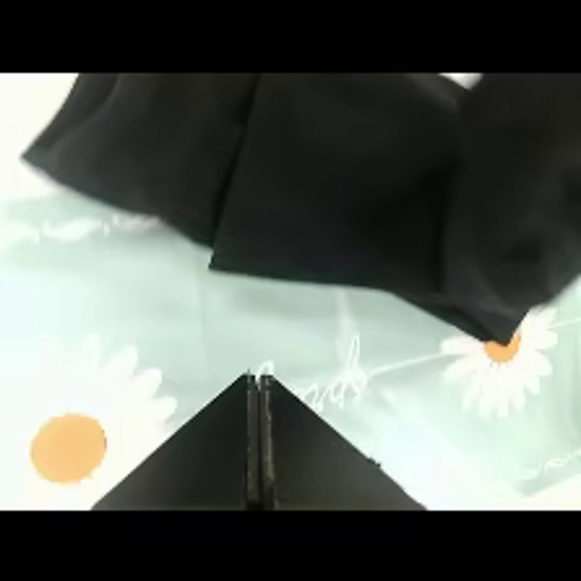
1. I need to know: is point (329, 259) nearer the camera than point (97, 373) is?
Nope
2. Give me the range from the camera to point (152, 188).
32.1 cm
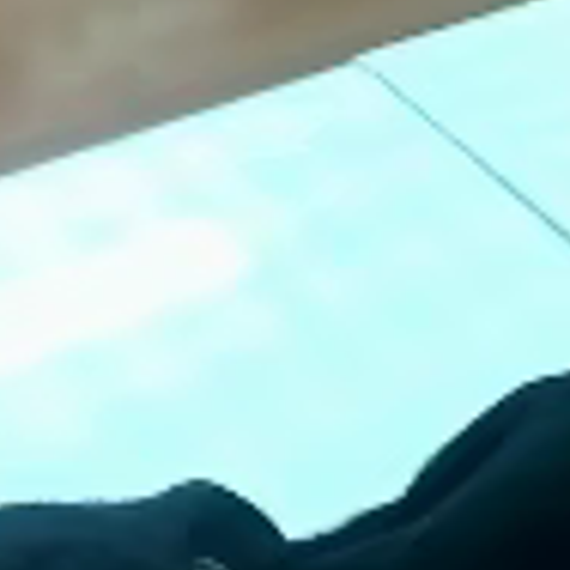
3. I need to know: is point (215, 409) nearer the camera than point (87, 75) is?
Yep
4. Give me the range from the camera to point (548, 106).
116.0 cm
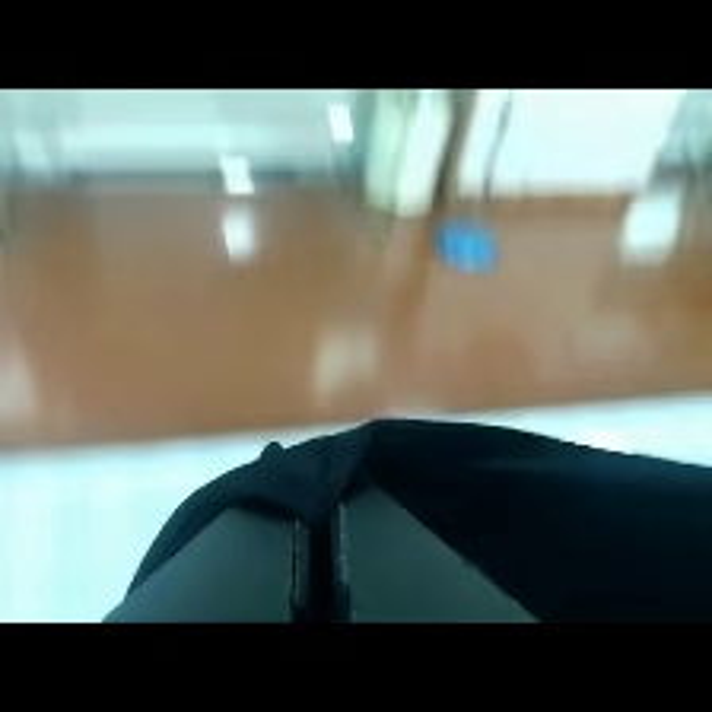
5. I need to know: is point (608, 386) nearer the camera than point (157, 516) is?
Nope
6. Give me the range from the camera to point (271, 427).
88.4 cm
